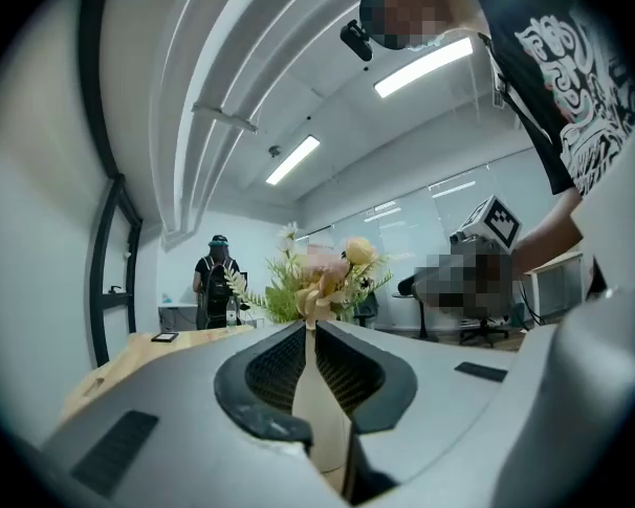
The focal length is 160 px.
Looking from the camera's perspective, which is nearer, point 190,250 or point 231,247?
point 190,250

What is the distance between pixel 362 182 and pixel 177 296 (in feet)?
14.325

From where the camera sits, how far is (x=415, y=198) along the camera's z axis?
259.2 centimetres

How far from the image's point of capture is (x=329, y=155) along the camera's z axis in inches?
117.45

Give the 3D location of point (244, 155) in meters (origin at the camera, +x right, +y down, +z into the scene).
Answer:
(-1.398, -1.887, 2.541)

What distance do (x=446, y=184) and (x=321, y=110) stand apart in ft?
8.098

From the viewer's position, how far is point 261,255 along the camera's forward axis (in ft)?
11.758

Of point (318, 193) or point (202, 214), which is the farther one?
point (318, 193)

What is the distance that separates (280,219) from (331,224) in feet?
4.620

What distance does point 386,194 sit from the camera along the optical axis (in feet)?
9.702

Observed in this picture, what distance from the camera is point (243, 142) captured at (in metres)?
2.252

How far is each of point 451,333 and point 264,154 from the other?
14.846ft

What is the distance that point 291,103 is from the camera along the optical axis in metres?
1.709

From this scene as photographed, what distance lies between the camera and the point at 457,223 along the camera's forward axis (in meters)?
2.089

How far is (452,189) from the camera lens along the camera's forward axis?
2124mm

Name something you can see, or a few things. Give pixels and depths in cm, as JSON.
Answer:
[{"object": "flowers", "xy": [321, 273], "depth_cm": 18.1}]

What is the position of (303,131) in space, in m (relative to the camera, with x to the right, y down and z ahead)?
(-0.238, -2.132, 2.294)

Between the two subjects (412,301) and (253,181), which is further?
(253,181)
